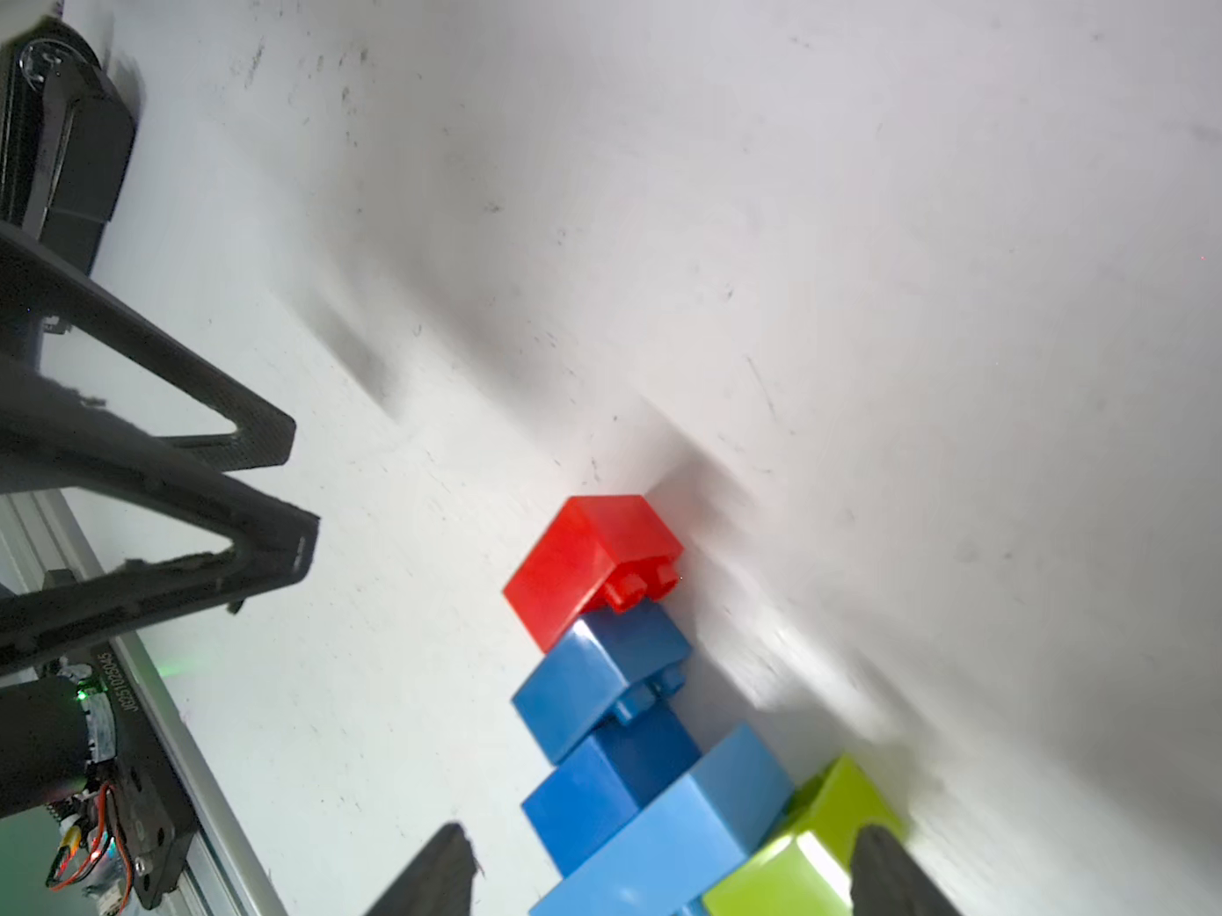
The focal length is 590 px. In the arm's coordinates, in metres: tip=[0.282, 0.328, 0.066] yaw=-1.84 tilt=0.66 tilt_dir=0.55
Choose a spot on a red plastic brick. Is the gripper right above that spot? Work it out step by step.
Red plastic brick: pixel (603, 558)
Where the gripper would land: (728, 780)
Error right in the picture ≈ -0.026 m
Error up in the picture ≈ 0.043 m
Picture right, in the arm's axes = (cos(yaw), sin(yaw)) = (cos(-1.84), sin(-1.84)) = (-0.266, -0.964)
Picture up, in the arm's axes = (-sin(yaw), cos(yaw)) = (0.964, -0.266)
Move = error right × picture right + error up × picture up = -0.026 × (-0.266, -0.964) + 0.043 × (0.964, -0.266) = (0.048, 0.014) m
New position = tip + move = (0.282, 0.328) + (0.048, 0.014) = (0.330, 0.342) m
Distance to move = √(0.048² + 0.014²) = 0.050 m
Lined up (within 0.02 m)? 0.050 ≥ 0.02, so no
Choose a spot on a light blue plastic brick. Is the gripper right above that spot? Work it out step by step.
Light blue plastic brick: pixel (696, 832)
Where the gripper would land: (728, 780)
Error right in the picture ≈ -0.005 m
Error up in the picture ≈ -0.010 m
Picture right, in the arm's axes = (cos(yaw), sin(yaw)) = (cos(-1.84), sin(-1.84)) = (-0.266, -0.964)
Picture up, in the arm's axes = (-sin(yaw), cos(yaw)) = (0.964, -0.266)
Move = error right × picture right + error up × picture up = -0.005 × (-0.266, -0.964) + (-0.010) × (0.964, -0.266) = (-0.008, 0.007) m
New position = tip + move = (0.282, 0.328) + (-0.008, 0.007) = (0.274, 0.335) m
Distance to move = √((-0.008)² + 0.007²) = 0.011 m
Lined up (within 0.02 m)? 0.011 < 0.02, so yes
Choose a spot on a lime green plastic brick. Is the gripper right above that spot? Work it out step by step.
Lime green plastic brick: pixel (779, 906)
Where the gripper would land: (728, 780)
Error right in the picture ≈ 0.012 m
Error up in the picture ≈ -0.021 m
Picture right, in the arm's axes = (cos(yaw), sin(yaw)) = (cos(-1.84), sin(-1.84)) = (-0.266, -0.964)
Picture up, in the arm's axes = (-sin(yaw), cos(yaw)) = (0.964, -0.266)
Move = error right × picture right + error up × picture up = 0.012 × (-0.266, -0.964) + (-0.021) × (0.964, -0.266) = (-0.023, -0.006) m
New position = tip + move = (0.282, 0.328) + (-0.023, -0.006) = (0.259, 0.322) m
Distance to move = √((-0.023)² + (-0.006)²) = 0.024 m
Lined up (within 0.02 m)? 0.024 ≥ 0.02, so no
